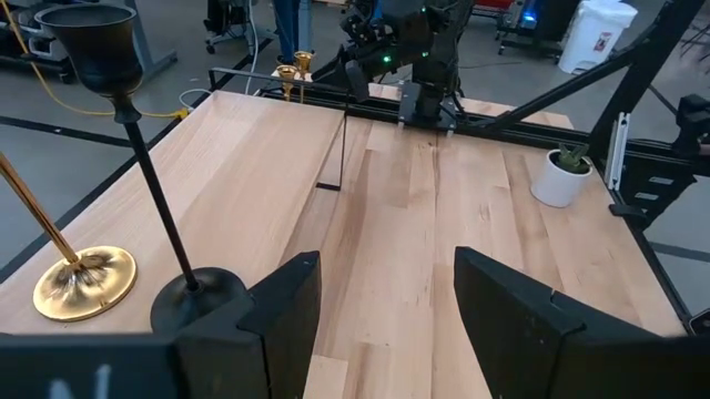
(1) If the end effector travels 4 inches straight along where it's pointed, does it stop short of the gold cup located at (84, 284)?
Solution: Yes.
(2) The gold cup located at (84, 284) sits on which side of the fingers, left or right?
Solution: Pretty sure it's left.
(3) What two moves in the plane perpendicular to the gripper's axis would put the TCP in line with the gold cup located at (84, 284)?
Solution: You'd move 8.5 inches left and 3.7 inches down.
